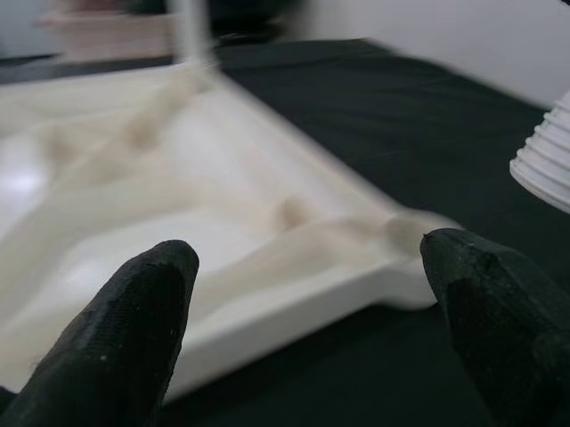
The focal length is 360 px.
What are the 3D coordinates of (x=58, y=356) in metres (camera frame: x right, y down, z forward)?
(-0.036, 0.023, 0.057)

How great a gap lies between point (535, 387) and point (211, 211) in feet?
0.795

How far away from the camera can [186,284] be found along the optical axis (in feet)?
0.300

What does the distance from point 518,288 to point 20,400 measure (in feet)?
0.273

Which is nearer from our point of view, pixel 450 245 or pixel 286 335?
pixel 450 245

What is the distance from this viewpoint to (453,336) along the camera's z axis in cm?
8.1

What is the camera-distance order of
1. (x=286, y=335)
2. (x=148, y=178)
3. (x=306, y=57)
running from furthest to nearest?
(x=306, y=57) → (x=148, y=178) → (x=286, y=335)

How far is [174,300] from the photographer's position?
0.082 m

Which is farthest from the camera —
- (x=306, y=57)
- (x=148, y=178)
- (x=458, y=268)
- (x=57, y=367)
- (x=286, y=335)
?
(x=306, y=57)

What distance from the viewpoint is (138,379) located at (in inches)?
2.49

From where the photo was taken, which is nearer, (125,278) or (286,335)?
(125,278)

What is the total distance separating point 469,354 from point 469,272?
1.7 centimetres

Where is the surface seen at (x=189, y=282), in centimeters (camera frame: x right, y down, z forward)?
(-2.5, 1.8, 9.3)

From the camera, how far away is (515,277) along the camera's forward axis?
6.6 centimetres

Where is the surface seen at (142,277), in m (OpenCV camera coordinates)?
(-0.029, 0.014, 0.073)

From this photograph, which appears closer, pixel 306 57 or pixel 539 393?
pixel 539 393

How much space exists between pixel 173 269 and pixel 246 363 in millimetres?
122

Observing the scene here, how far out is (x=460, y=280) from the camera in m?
0.080

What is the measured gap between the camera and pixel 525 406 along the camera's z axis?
2.42 inches

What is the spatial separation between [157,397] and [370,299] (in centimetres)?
15.6

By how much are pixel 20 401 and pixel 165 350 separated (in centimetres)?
2.7

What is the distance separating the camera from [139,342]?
6.5 centimetres

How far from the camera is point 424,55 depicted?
2.646 feet
